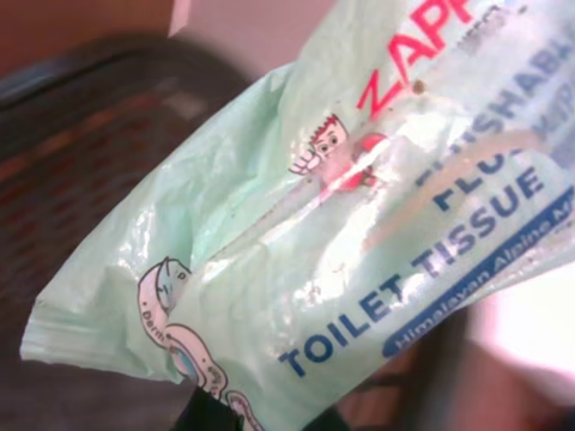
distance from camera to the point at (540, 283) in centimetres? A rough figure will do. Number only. 53
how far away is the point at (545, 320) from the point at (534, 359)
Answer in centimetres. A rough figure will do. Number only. 9
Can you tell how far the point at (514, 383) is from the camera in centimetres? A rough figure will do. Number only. 59
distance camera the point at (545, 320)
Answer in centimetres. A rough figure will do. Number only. 56
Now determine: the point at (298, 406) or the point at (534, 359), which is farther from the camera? point at (534, 359)
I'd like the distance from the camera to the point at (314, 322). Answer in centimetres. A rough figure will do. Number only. 6
